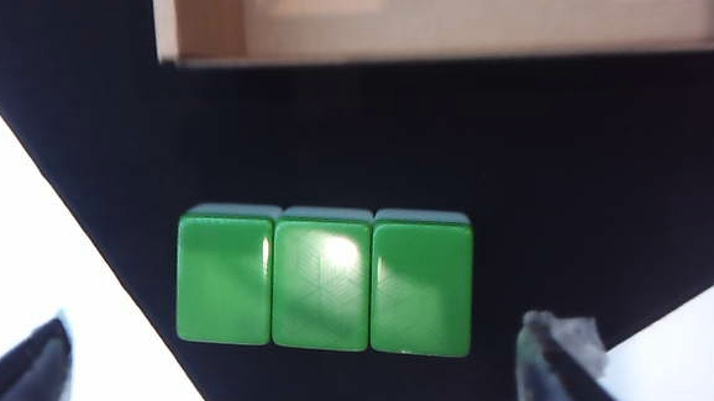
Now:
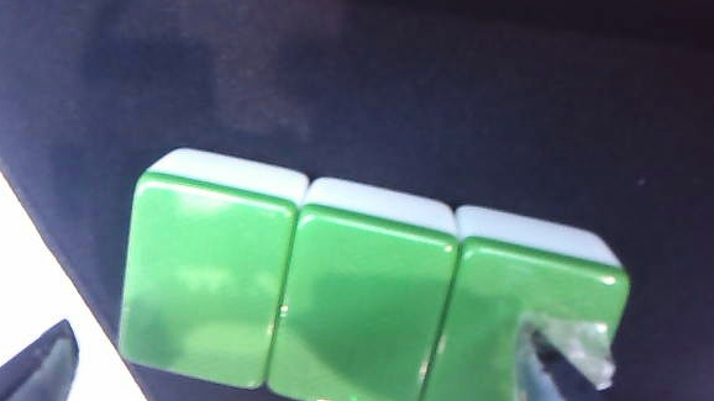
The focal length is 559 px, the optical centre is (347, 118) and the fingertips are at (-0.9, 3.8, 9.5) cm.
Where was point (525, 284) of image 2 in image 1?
[412, 242]
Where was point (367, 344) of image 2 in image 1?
[328, 299]
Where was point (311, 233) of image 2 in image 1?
[283, 234]
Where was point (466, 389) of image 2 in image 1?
[394, 318]
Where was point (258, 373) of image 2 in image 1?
[266, 332]
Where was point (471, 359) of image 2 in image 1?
[392, 297]
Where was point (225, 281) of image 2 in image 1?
[236, 273]
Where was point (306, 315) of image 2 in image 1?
[289, 287]
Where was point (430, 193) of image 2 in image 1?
[359, 205]
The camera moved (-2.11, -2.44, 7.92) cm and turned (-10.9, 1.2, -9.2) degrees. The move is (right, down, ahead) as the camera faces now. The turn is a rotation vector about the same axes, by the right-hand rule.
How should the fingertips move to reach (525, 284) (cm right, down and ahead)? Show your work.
Same point in image 1: (412, 242)
Lens distortion: small
Without the rotation = (412, 242) rotated by (10.9, -1.2, 9.2) degrees = (387, 142)
Disparity in y = 142 - 284 = -142 px
Pixels from centre = 142 - 118 = 24 px
Depth = (focal length * move down - pixels from centre * move ahead) / disparity = (559 * (-2.44) - 24 * 7.92) / (-142) = (-1363.96 - 190.08) / (-142) = -1554.04 / (-142) = 10.9 cm
Right of the camera = (x - centre x) * depth / focal length = (525 - 347) * 10.9 / 559 = 3.5 cm
Down from the camera = (y - centre y) * depth / focal length = (284 - 118) * 10.9 / 559 = 3.2 cm
Offset = (right, down, depth) - fingertips = (3.5, 3.2, 10.9) - (-0.9, 3.8, 9.5) = (4.4, -0.6, 1.4) cm
Between the fingers? no
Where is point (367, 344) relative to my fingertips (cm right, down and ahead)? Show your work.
Same point in image 1: (328, 299)
Lens distortion: small
Without the rotation = (328, 299) rotated by (10.9, -1.2, 9.2) degrees = (298, 182)
Disparity in y = 182 - 344 = -162 px
Pixels from centre = 182 - 118 = 64 px
Depth = (focal length * move down - pixels from centre * move ahead) / disparity = (559 * (-2.44) - 64 * 7.92) / (-162) = (-1363.96 - 506.88) / (-162) = -1870.84 / (-162) = 11.5 cm
Right of the camera = (x - centre x) * depth / focal length = (367 - 347) * 11.5 / 559 = 0.4 cm
Down from the camera = (y - centre y) * depth / focal length = (344 - 118) * 11.5 / 559 = 4.6 cm
Offset = (right, down, depth) - fingertips = (0.4, 4.6, 11.5) - (-0.9, 3.8, 9.5) = (1.3, 0.8, 2.0) cm
Between the fingers? maybe
